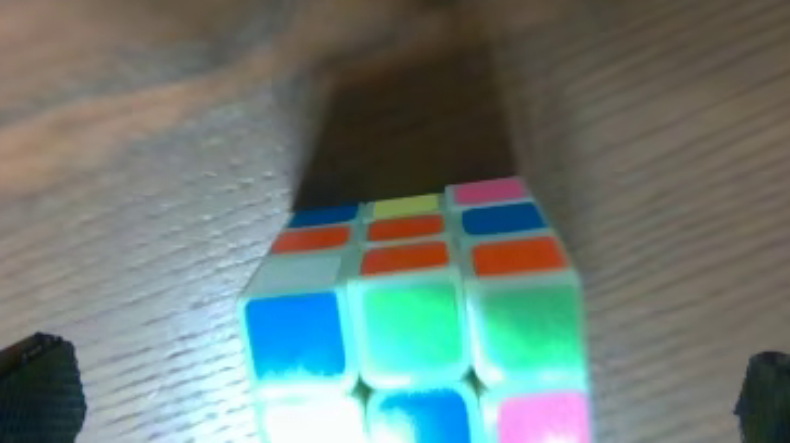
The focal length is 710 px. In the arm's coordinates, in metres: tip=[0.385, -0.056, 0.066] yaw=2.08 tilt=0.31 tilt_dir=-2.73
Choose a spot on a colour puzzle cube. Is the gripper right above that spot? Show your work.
Colour puzzle cube: at (413, 305)
Spot straight below the gripper: (399, 341)
Error right in the picture: about 0.001 m
Error up in the picture: about 0.006 m
Picture right, in the arm's axes = (cos(yaw), sin(yaw)) = (cos(2.08), sin(2.08)) = (-0.487, 0.873)
Picture up, in the arm's axes = (-sin(yaw), cos(yaw)) = (-0.873, -0.487)
Move = error right * picture right + error up * picture up = 0.001 * (-0.487, 0.873) + 0.006 * (-0.873, -0.487) = (-0.006, -0.002) m
Target = tip + move = (0.385, -0.056) + (-0.006, -0.002) = (0.379, -0.058) m
Length of the move = sqrt((-0.006)^2 + (-0.002)^2) = 0.006 m
Lined up (within 0.02 m)? 0.006 < 0.02, so yes
